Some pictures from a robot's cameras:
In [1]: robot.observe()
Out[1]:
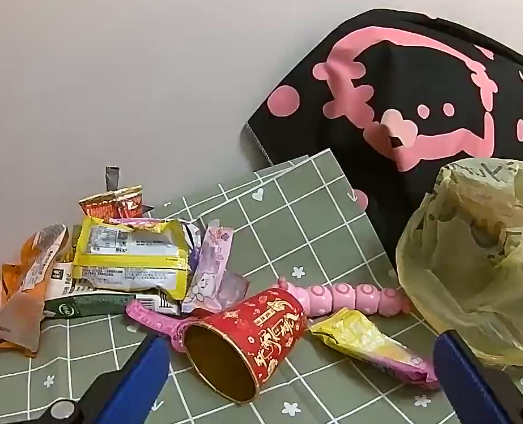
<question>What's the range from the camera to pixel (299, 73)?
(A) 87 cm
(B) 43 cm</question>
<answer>(B) 43 cm</answer>
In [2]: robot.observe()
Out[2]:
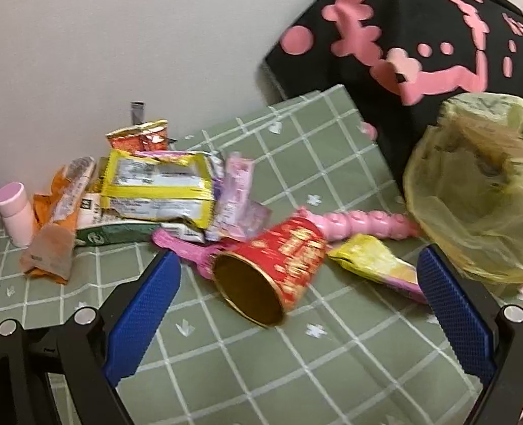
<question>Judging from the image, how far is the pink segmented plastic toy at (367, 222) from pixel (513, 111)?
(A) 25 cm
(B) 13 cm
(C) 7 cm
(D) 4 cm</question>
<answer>(A) 25 cm</answer>
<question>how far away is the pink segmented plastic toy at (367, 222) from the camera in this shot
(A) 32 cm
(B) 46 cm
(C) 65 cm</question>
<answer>(A) 32 cm</answer>
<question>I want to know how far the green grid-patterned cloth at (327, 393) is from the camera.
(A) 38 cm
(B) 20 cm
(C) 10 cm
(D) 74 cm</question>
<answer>(B) 20 cm</answer>
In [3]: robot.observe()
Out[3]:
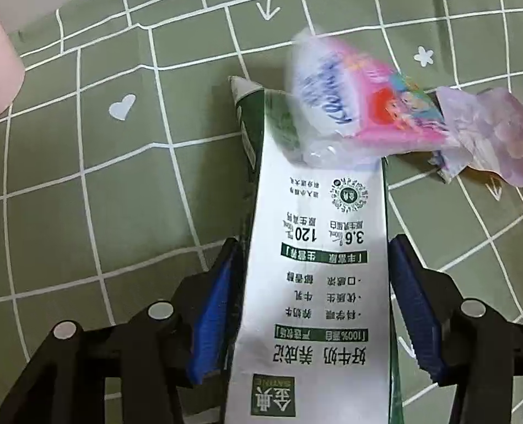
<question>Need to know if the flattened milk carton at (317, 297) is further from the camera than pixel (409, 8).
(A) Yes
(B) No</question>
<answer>(B) No</answer>
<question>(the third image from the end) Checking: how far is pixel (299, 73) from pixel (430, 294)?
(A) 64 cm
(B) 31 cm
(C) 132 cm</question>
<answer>(B) 31 cm</answer>
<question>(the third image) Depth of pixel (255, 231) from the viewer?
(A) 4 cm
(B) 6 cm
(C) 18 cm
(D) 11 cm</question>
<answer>(D) 11 cm</answer>
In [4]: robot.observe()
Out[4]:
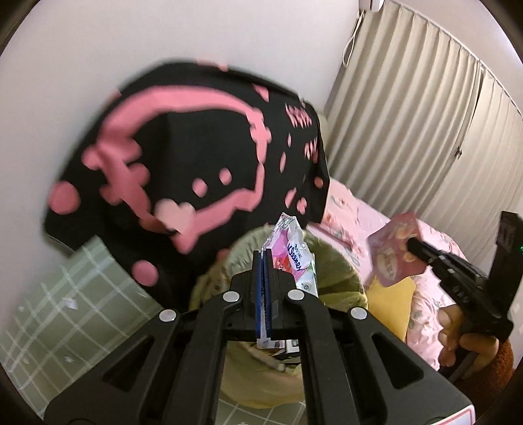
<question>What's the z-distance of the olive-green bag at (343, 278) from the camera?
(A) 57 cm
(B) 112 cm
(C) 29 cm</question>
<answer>(C) 29 cm</answer>
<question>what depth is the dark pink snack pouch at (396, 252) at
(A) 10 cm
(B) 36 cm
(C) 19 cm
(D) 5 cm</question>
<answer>(C) 19 cm</answer>
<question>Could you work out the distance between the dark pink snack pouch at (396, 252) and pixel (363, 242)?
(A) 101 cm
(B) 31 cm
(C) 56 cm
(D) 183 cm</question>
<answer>(A) 101 cm</answer>
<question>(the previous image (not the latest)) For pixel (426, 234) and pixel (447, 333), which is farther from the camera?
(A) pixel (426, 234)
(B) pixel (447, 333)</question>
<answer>(A) pixel (426, 234)</answer>
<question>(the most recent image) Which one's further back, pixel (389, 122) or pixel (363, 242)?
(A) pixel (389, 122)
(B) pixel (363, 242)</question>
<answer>(A) pixel (389, 122)</answer>
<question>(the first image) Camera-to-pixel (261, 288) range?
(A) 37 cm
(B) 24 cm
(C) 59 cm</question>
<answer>(A) 37 cm</answer>
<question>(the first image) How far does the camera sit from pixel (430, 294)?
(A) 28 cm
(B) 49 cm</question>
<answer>(A) 28 cm</answer>
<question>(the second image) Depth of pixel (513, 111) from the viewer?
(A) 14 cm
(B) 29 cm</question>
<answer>(B) 29 cm</answer>
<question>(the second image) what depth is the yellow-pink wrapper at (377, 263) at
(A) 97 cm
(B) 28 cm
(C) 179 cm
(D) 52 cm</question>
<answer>(B) 28 cm</answer>
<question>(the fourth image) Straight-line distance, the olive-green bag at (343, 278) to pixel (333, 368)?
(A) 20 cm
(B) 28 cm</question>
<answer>(B) 28 cm</answer>
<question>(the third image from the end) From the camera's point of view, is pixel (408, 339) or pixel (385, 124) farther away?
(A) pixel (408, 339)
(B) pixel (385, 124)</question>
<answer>(B) pixel (385, 124)</answer>
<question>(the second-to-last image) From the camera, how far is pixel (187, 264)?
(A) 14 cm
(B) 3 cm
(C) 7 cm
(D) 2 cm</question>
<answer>(A) 14 cm</answer>
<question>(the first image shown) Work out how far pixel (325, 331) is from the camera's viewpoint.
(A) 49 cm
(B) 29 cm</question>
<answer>(B) 29 cm</answer>
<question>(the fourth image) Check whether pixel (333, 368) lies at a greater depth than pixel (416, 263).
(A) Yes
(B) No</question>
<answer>(B) No</answer>
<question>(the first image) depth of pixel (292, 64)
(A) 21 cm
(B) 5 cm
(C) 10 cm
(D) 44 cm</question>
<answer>(D) 44 cm</answer>
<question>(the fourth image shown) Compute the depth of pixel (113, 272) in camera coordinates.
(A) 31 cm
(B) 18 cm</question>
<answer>(B) 18 cm</answer>
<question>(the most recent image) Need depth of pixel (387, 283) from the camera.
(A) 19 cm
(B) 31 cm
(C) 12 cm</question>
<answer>(A) 19 cm</answer>
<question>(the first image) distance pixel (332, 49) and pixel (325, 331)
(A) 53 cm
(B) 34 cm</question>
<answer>(B) 34 cm</answer>
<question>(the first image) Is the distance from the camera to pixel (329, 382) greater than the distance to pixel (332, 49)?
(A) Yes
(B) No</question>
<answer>(B) No</answer>
